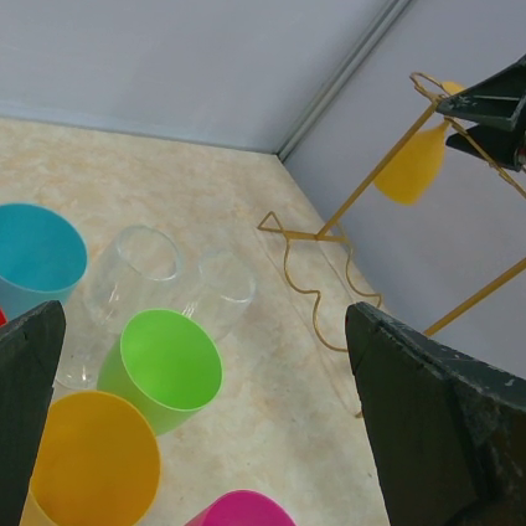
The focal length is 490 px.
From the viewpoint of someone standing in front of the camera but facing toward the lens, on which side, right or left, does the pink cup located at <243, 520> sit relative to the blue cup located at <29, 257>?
Left
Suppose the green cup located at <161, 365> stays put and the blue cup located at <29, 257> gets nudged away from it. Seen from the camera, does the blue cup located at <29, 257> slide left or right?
Left
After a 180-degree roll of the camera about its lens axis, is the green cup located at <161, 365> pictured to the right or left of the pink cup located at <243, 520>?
Right
